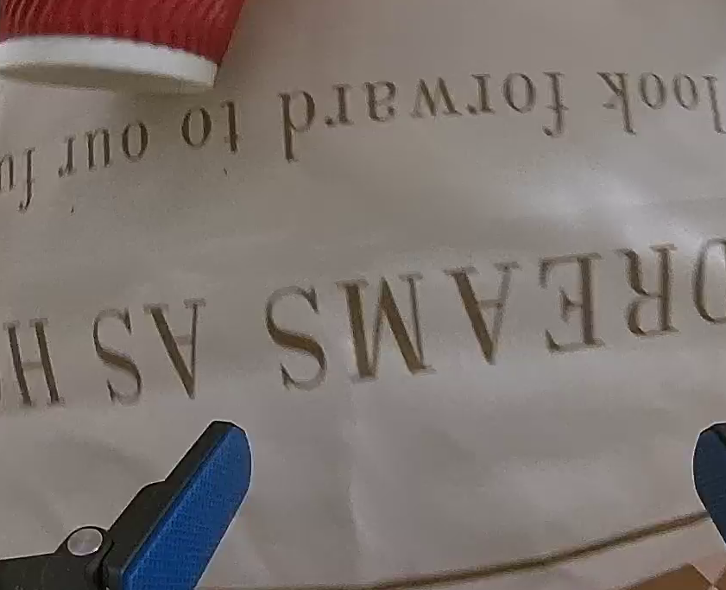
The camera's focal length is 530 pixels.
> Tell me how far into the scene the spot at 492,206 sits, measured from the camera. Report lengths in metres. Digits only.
0.143
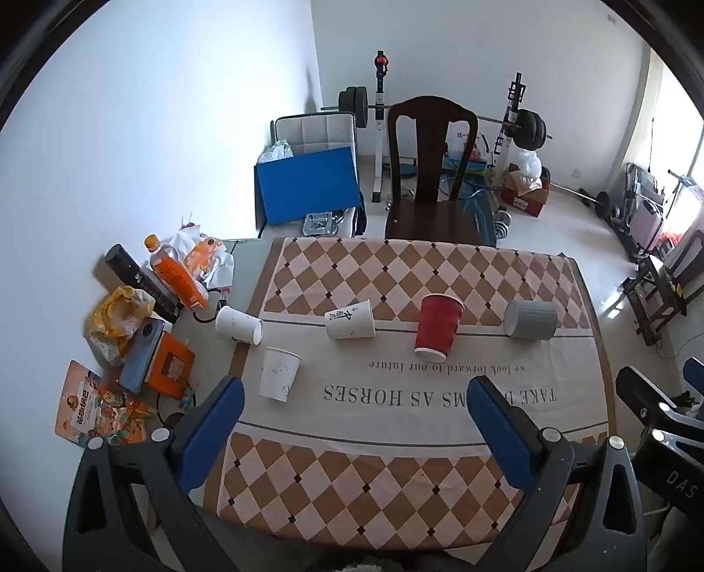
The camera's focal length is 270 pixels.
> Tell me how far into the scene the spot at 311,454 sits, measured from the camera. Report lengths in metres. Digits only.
0.411
